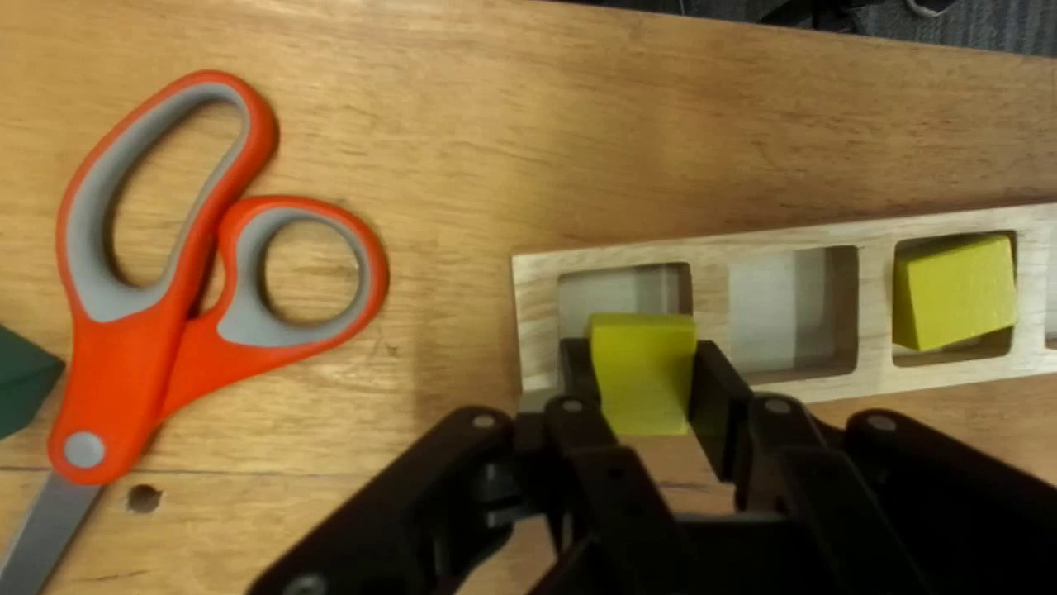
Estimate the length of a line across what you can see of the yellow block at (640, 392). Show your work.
Real size: about 3.3 cm
Edge pixels: (639, 435), (642, 315)
Size in the image = sqrt((642 - 639)^2 + (435 - 315)^2) = 120 px
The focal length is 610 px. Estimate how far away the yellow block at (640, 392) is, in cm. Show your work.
Distance from the camera = focal length * real size / size in the image = 610 * 3.3 / 120 = 16.8 cm
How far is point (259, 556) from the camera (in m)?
0.18
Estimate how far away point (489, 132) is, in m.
0.17
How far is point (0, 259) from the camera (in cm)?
16.4
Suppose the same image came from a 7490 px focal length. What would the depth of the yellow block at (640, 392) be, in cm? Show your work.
Distance from the camera = focal length * real size / size in the image = 7490 * 3.3 / 120 = 206.0 cm
